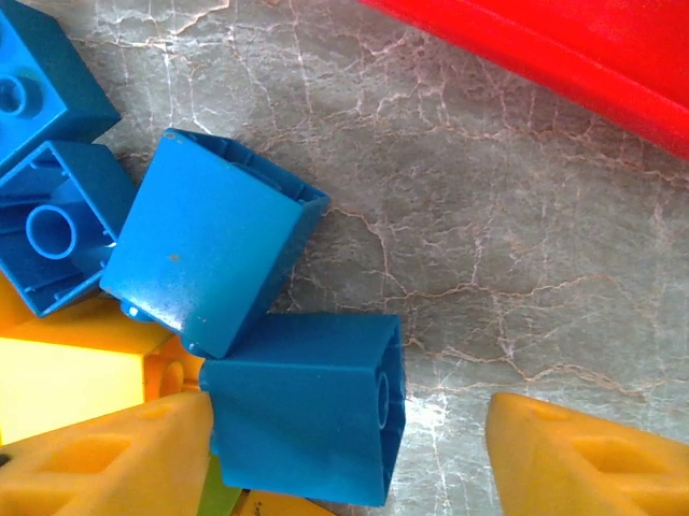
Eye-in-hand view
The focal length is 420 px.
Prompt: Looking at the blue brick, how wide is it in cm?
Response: about 5 centimeters

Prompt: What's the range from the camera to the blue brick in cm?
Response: about 9 centimeters

